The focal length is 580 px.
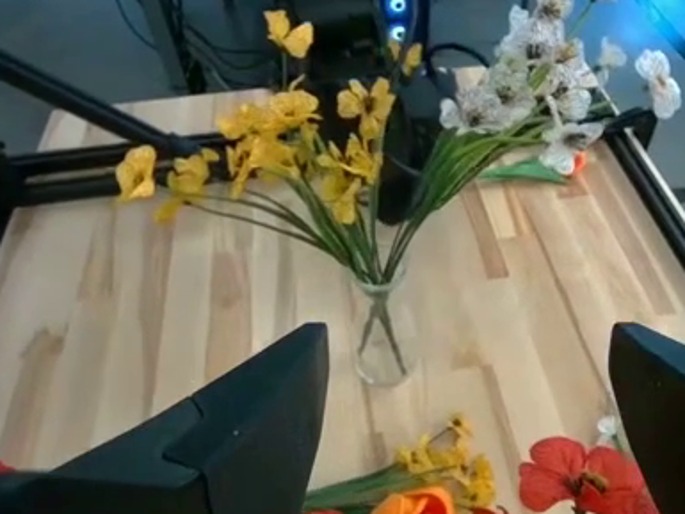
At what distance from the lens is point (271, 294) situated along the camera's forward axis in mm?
611

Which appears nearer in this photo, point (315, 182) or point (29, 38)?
point (315, 182)

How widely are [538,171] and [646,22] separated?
2.33 m

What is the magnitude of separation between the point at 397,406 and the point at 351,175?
0.818 feet

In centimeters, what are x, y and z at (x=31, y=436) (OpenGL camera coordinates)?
(-26.4, -15.5, -54.0)

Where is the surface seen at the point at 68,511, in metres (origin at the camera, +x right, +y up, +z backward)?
(-0.018, -0.017, -0.042)

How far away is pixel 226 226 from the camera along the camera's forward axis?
680 mm

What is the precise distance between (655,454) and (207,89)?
1.95 m

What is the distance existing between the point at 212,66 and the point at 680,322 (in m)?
1.69

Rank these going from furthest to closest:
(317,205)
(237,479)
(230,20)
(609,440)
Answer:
(230,20) → (609,440) → (317,205) → (237,479)

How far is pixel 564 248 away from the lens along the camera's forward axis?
1.978 ft

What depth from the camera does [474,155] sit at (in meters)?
0.34

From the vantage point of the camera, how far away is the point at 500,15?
2.50m

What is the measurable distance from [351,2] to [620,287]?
0.38 meters

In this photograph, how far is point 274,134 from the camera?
1.069ft

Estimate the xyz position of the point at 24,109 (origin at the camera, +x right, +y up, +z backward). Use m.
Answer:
(-1.130, 0.532, -2.255)

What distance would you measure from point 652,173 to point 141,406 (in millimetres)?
603

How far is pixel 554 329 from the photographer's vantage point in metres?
0.54

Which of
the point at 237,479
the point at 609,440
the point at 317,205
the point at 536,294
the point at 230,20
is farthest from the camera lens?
the point at 230,20

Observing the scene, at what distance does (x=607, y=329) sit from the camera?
1.745 ft

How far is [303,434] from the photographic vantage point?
0.09 meters

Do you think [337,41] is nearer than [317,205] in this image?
No

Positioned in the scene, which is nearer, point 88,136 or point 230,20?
point 88,136
